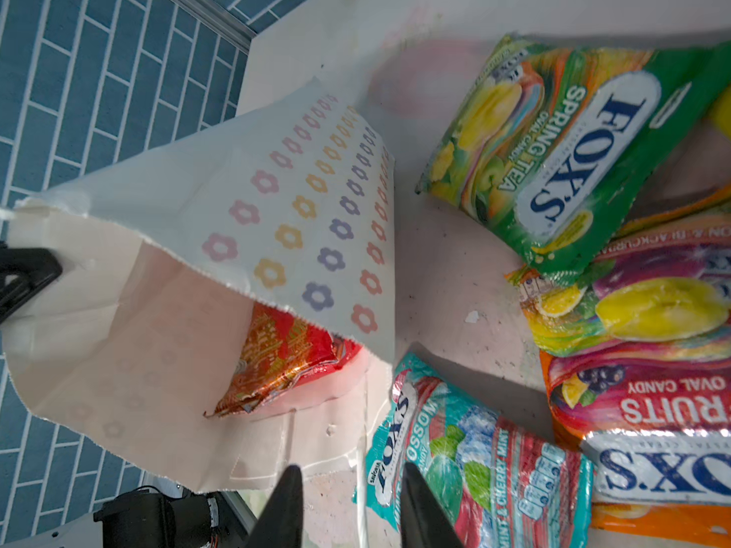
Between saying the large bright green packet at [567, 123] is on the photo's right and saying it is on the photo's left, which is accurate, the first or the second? the first
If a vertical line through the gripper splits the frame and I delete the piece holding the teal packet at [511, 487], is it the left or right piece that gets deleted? right
